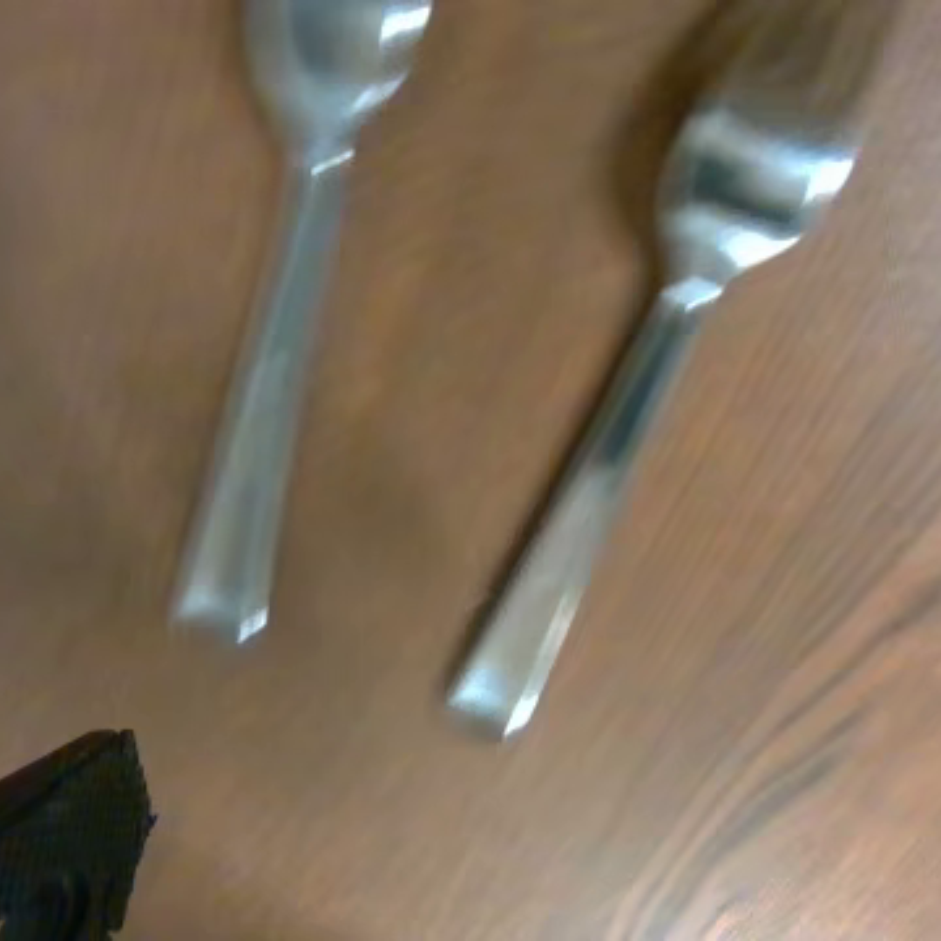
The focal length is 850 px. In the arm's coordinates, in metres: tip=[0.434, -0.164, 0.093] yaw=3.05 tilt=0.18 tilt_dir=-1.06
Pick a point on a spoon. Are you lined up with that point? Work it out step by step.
Spoon: pixel (330, 48)
Going straight down, the gripper lands at: (589, 501)
Error right in the picture ≈ -0.053 m
Error up in the picture ≈ 0.094 m
Picture right, in the arm's axes = (cos(yaw), sin(yaw)) = (cos(3.05), sin(3.05)) = (-0.996, 0.091)
Picture up, in the arm's axes = (-sin(yaw), cos(yaw)) = (-0.091, -0.996)
Move = error right * picture right + error up * picture up = -0.053 * (-0.996, 0.091) + 0.094 * (-0.091, -0.996) = (0.044, -0.098) m
Goal = tip + move = (0.434, -0.164) + (0.044, -0.098) = (0.478, -0.262) m
Distance to move = sqrt(0.044^2 + (-0.098)^2) = 0.107 m
Lined up (within 0.02 m)? 0.107 >= 0.02, so no
